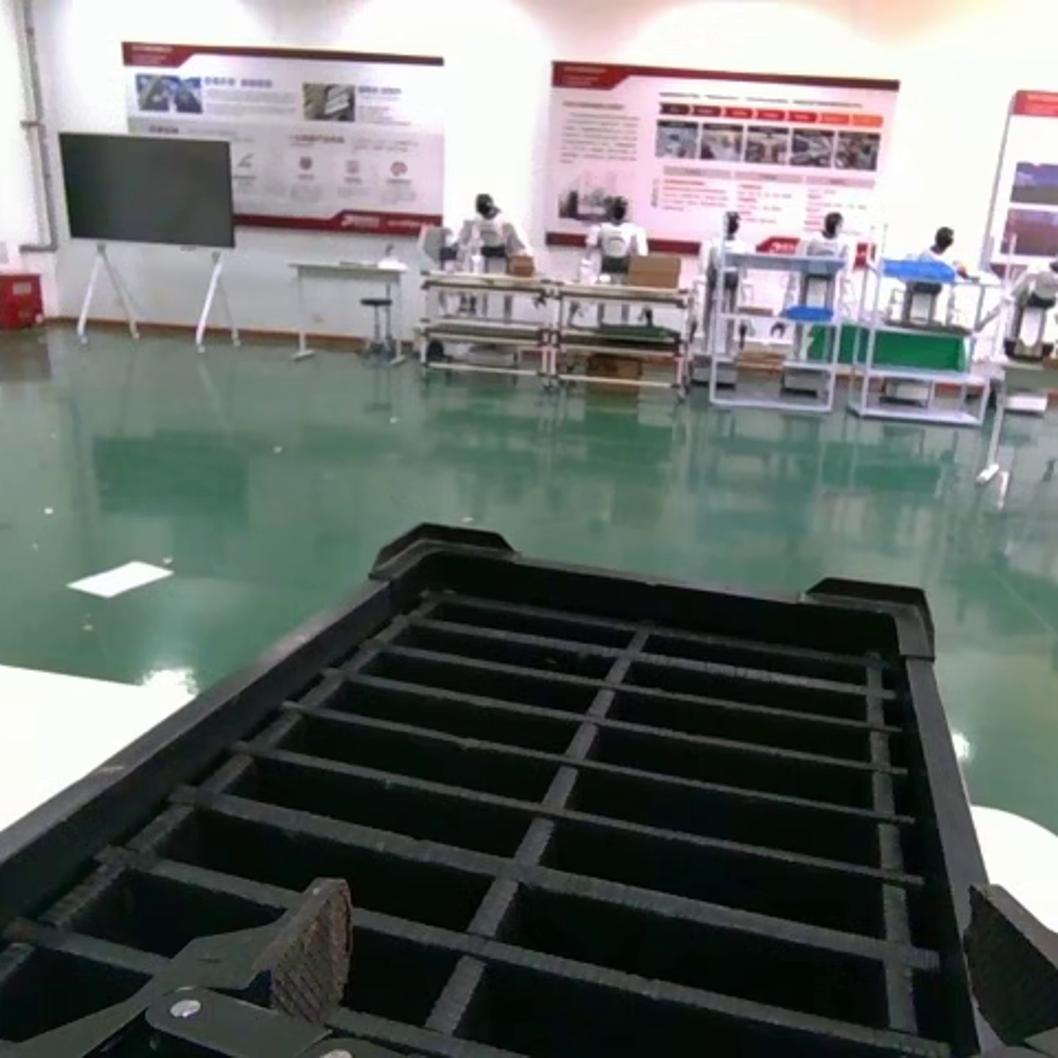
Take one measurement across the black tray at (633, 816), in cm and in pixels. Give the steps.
Actual span ~ 34.8 cm
Opposite edges: (73, 787), (963, 799)
Span in pixels = sqrt((963 - 73)**2 + (799 - 787)**2) = 890 px
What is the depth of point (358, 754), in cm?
41.9
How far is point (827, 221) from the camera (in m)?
6.15
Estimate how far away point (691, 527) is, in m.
3.57
